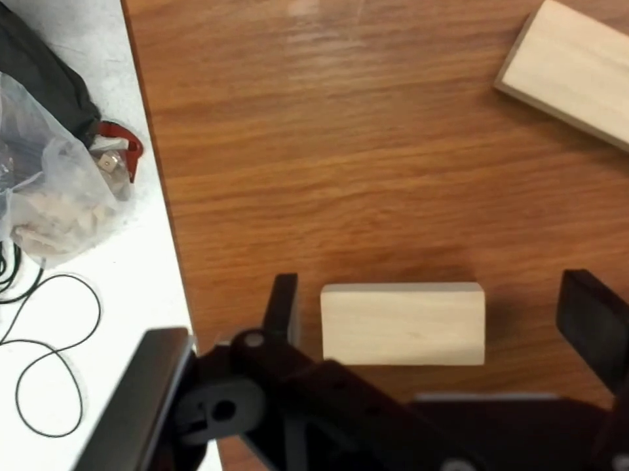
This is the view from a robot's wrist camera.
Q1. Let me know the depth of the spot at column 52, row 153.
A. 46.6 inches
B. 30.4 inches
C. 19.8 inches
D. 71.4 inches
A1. B. 30.4 inches

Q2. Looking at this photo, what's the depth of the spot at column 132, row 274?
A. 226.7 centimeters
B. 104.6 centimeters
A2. B. 104.6 centimeters

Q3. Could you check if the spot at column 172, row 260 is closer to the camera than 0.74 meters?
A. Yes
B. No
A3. B. No

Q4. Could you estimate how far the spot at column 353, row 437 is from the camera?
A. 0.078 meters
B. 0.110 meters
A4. A. 0.078 meters

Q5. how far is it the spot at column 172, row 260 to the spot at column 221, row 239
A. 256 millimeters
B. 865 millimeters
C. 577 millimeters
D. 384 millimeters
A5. B. 865 millimeters

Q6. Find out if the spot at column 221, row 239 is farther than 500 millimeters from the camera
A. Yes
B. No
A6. B. No

